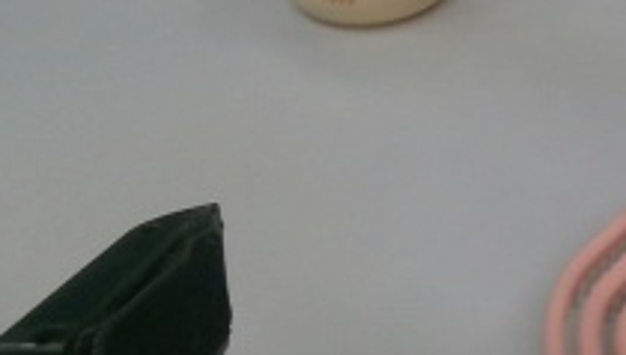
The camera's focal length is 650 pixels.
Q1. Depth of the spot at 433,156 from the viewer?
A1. 10.7 in

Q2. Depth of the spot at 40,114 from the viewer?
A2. 14.1 in

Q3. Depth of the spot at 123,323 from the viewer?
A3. 2.7 in

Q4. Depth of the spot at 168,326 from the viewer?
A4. 3.0 in

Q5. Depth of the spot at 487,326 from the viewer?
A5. 8.0 in

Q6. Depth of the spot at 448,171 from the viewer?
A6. 10.3 in

